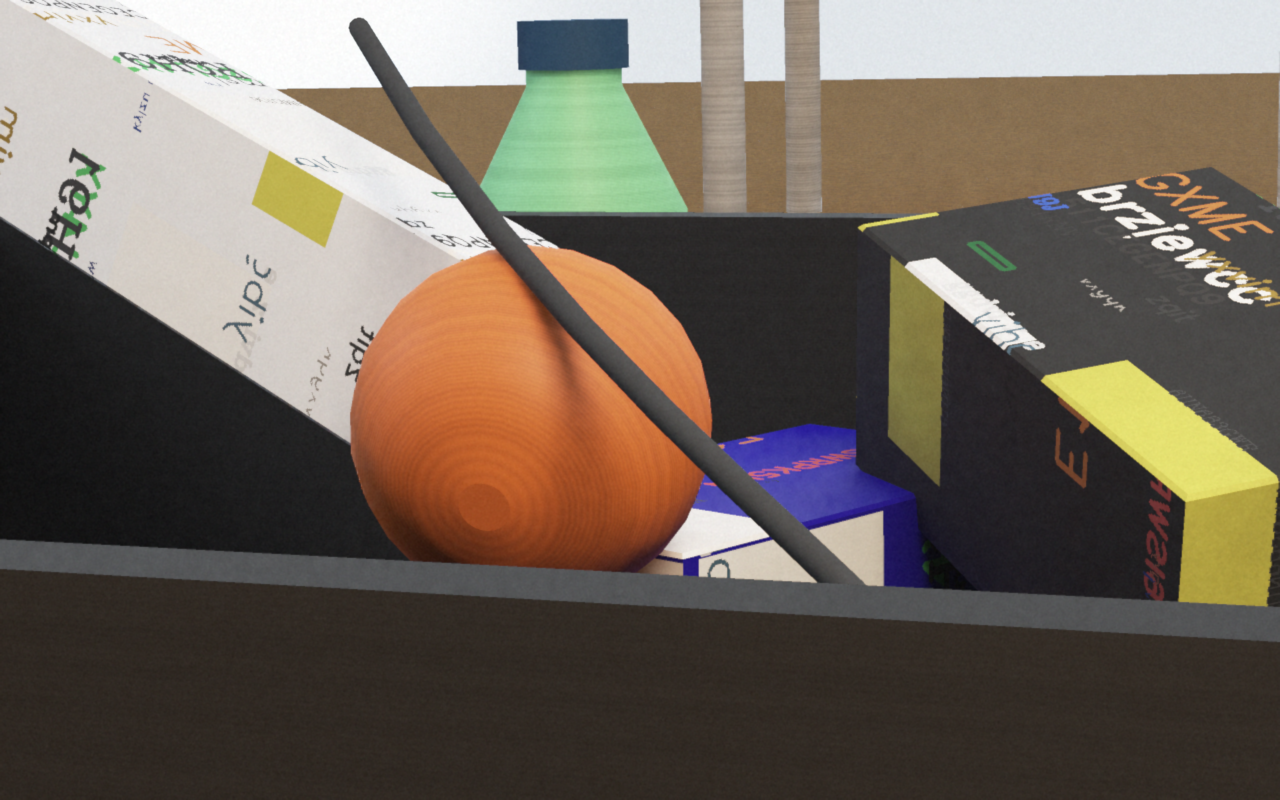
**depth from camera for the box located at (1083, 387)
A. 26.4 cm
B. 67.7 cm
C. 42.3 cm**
C. 42.3 cm

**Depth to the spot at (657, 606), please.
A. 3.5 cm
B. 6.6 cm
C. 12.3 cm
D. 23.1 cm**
D. 23.1 cm

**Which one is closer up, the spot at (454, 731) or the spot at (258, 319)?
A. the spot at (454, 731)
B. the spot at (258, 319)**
A. the spot at (454, 731)

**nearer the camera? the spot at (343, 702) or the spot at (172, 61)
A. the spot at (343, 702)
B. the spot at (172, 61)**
A. the spot at (343, 702)

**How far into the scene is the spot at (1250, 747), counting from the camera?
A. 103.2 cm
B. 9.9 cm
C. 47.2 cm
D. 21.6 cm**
D. 21.6 cm

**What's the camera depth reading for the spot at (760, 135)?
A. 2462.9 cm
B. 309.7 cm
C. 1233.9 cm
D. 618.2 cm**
B. 309.7 cm

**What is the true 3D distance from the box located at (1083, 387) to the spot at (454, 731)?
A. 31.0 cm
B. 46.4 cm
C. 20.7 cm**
C. 20.7 cm

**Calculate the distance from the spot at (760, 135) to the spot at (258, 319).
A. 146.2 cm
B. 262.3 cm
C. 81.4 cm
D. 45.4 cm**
B. 262.3 cm

